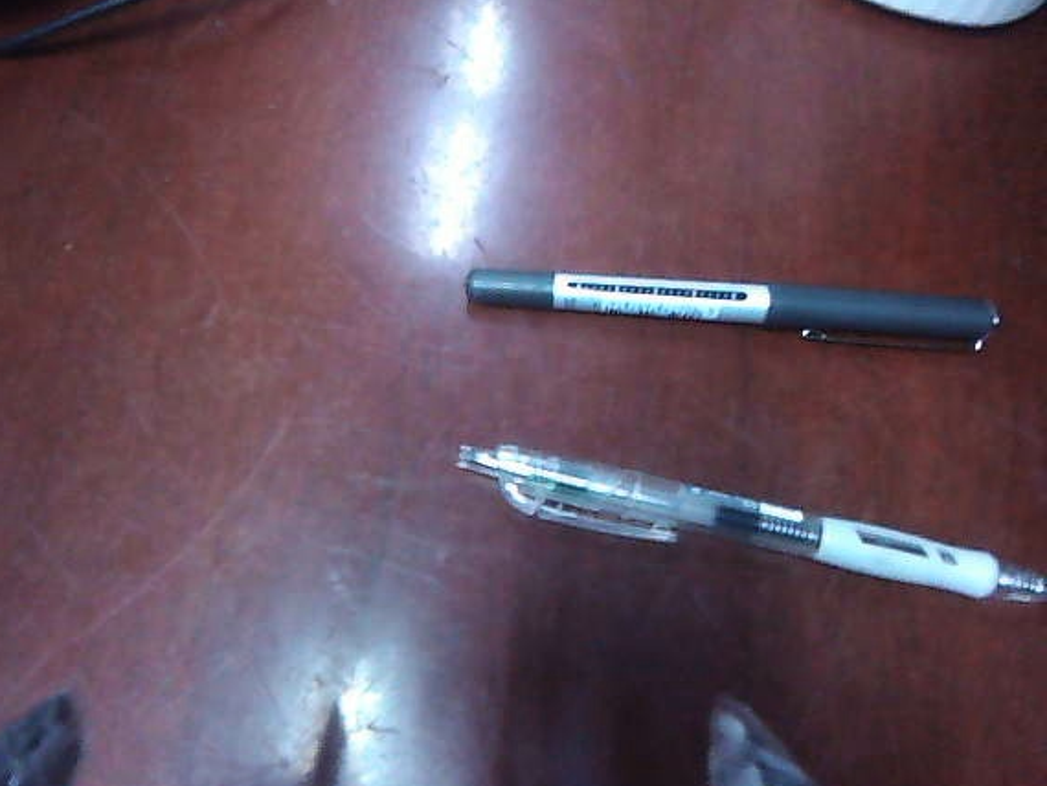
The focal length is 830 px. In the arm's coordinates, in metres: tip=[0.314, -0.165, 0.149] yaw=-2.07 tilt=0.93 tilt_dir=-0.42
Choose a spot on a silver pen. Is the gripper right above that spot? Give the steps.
Silver pen: pixel (555, 489)
Spot straight below the gripper: (475, 757)
Error right in the picture ≈ 0.019 m
Error up in the picture ≈ 0.059 m
Picture right, in the arm's axes = (cos(yaw), sin(yaw)) = (cos(-2.07), sin(-2.07)) = (-0.479, -0.878)
Picture up, in the arm's axes = (-sin(yaw), cos(yaw)) = (0.878, -0.479)
Move = error right · picture right + error up · picture up = 0.019 · (-0.479, -0.878) + 0.059 · (0.878, -0.479) = (0.043, -0.045) m
New position = tip + move = (0.314, -0.165) + (0.043, -0.045) = (0.357, -0.210) m
Length of the move = √(0.043² + (-0.045)²) = 0.062 m
Lined up (within 0.02 m)? 0.062 ≥ 0.02, so no
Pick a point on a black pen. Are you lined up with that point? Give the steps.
Black pen: pixel (829, 314)
Spot straight below the gripper: (475, 757)
Error right in the picture ≈ 0.089 m
Error up in the picture ≈ 0.106 m
Picture right, in the arm's axes = (cos(yaw), sin(yaw)) = (cos(-2.07), sin(-2.07)) = (-0.479, -0.878)
Picture up, in the arm's axes = (-sin(yaw), cos(yaw)) = (0.878, -0.479)
Move = error right · picture right + error up · picture up = 0.089 · (-0.479, -0.878) + 0.106 · (0.878, -0.479) = (0.050, -0.129) m
New position = tip + move = (0.314, -0.165) + (0.050, -0.129) = (0.364, -0.294) m
Length of the move = √(0.050² + (-0.129)²) = 0.138 m
Lined up (within 0.02 m)? 0.138 ≥ 0.02, so no
